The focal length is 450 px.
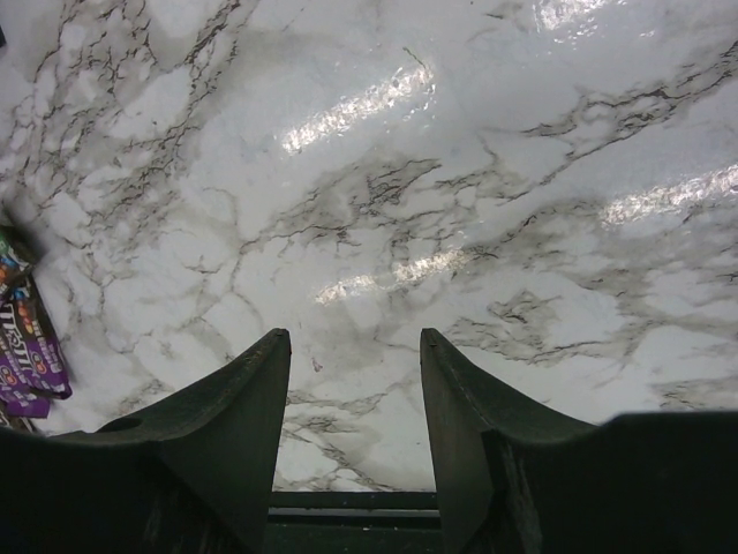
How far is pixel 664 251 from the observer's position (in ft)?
0.651

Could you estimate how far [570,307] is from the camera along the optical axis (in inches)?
8.80

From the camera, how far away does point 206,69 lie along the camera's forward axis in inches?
9.43

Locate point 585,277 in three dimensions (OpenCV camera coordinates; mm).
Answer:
(102, -1, 215)

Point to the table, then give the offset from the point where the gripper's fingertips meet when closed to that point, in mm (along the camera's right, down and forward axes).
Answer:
[461, 172], offset (49, -70, 67)

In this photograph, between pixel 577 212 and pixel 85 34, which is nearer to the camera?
pixel 577 212

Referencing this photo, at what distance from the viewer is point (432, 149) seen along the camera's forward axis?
21.6cm

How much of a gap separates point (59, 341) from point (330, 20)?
358mm

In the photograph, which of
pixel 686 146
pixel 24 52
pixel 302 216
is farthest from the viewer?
pixel 24 52

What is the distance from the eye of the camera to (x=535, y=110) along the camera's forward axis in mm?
194

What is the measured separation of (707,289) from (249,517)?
0.682ft

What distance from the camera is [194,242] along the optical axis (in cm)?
29.1

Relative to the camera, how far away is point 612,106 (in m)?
0.184

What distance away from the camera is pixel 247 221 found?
0.270m

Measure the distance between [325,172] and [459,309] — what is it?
10.2 cm

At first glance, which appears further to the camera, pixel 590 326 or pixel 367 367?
pixel 367 367

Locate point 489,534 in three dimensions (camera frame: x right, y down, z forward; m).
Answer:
(0.018, 0.040, 0.070)

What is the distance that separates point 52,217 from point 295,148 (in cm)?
21.6
